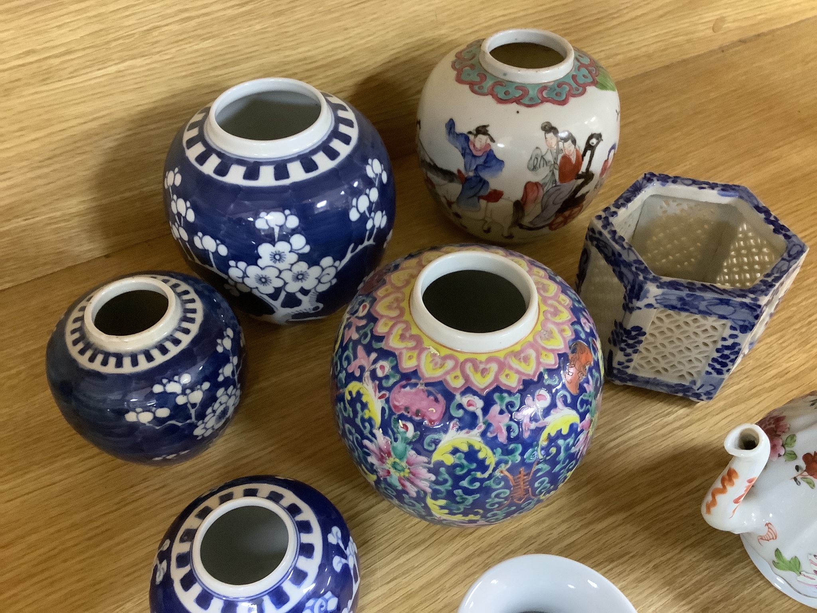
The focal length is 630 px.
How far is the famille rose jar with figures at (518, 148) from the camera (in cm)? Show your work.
Opposite edges: (518, 29), (518, 242)
Physical span ≈ 20.9 cm
Span in pixels = 242 - 29 = 213 px
Distance = focal length · physical span / span in pixels = 630 · 20.9 / 213 = 61.8 cm
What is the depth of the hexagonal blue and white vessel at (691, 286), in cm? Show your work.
Opposite edges: (579, 262), (803, 262)
Physical span ≈ 19.9 cm
Span in pixels = 803 - 579 = 224 px
Distance = focal length · physical span / span in pixels = 630 · 19.9 / 224 = 56.0 cm
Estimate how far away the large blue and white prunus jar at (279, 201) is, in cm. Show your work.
Opposite edges: (279, 78), (279, 323)
Physical span ≈ 20.9 cm
Span in pixels = 323 - 78 = 245 px
Distance = focal length · physical span / span in pixels = 630 · 20.9 / 245 = 53.7 cm
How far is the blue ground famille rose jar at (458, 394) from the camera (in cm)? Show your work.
Opposite edges: (467, 243), (467, 525)
Physical span ≈ 18.9 cm
Span in pixels = 525 - 243 = 282 px
Distance = focal length · physical span / span in pixels = 630 · 18.9 / 282 = 42.2 cm
